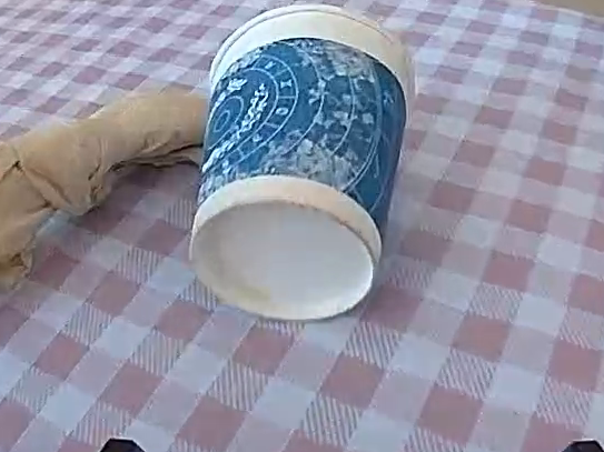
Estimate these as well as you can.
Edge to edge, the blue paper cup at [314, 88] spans 5.6cm.
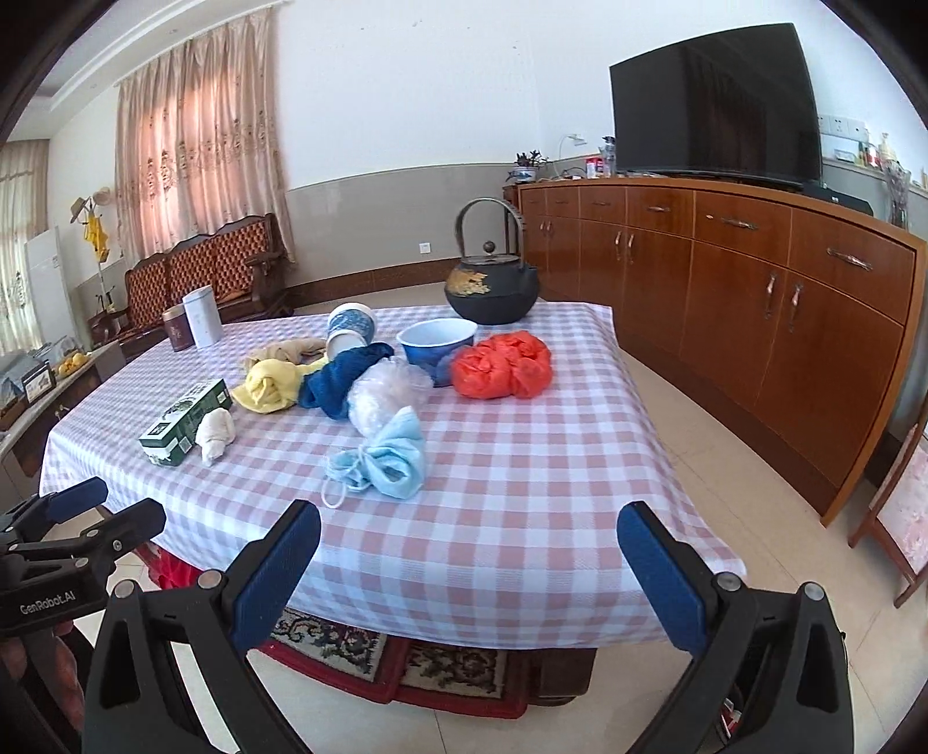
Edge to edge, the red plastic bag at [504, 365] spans 5.9cm.
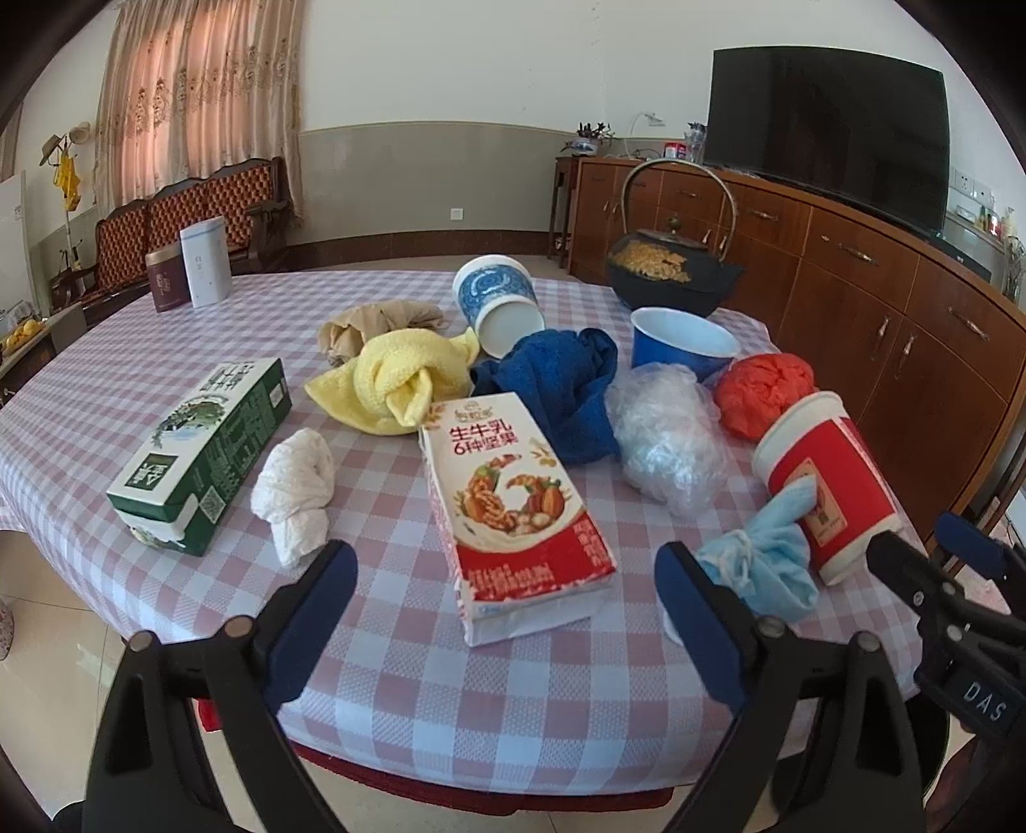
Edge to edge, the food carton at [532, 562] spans 5.2cm.
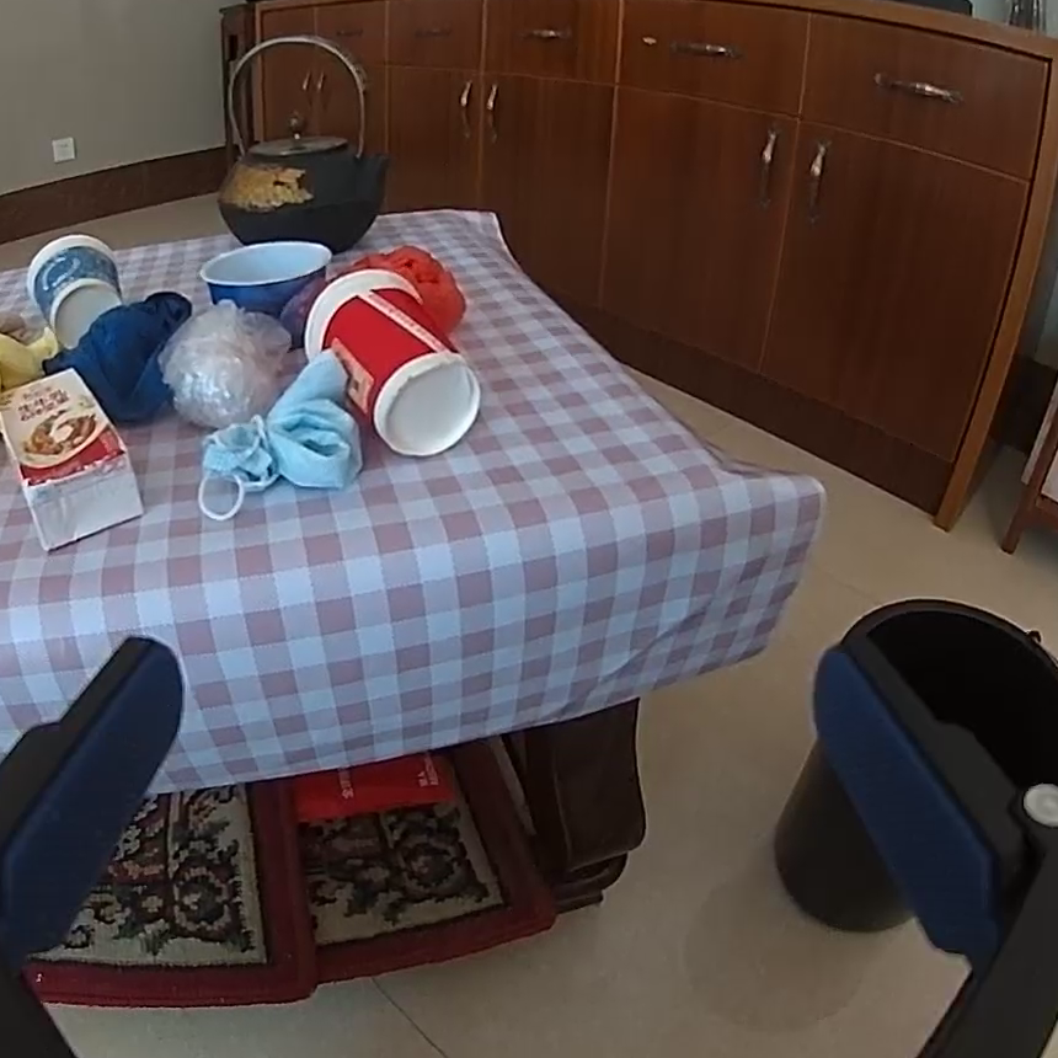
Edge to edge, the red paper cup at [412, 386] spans 5.3cm.
